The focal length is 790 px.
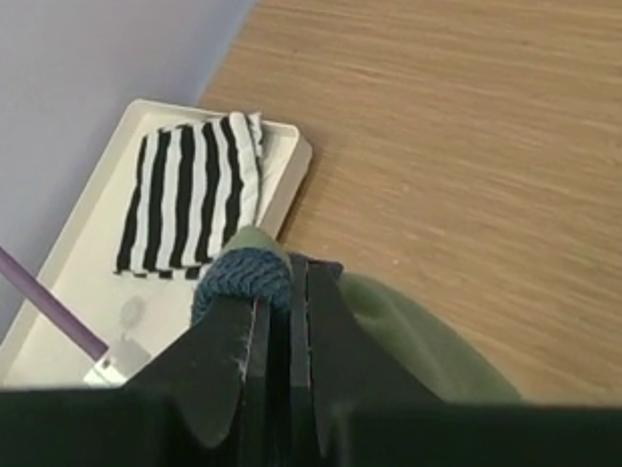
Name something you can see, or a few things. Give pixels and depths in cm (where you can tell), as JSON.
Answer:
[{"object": "tray", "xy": [65, 280]}, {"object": "cloth", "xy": [186, 194], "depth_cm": 85.0}]

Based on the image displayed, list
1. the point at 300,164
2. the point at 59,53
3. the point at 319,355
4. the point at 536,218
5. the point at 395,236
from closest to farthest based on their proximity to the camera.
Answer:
the point at 319,355 < the point at 536,218 < the point at 395,236 < the point at 300,164 < the point at 59,53

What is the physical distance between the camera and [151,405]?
38 millimetres

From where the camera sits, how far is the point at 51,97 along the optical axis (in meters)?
0.888

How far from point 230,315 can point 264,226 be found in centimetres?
67.8

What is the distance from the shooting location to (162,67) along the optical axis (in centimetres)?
98.3

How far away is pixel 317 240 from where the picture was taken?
0.774 m

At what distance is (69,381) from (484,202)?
47.9 cm

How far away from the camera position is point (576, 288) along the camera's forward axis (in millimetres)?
616

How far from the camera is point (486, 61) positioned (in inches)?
29.24

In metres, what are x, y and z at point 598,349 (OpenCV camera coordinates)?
(0.212, 0.084, 0.590)

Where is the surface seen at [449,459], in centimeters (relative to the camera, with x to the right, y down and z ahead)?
(0.6, 0.9, 3.4)

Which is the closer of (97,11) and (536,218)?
(536,218)

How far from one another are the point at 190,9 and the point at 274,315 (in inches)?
36.82

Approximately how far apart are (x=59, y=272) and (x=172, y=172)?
0.195 m

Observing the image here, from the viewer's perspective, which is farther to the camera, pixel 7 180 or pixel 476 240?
pixel 7 180

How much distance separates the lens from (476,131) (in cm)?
72.0

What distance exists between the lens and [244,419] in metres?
0.074
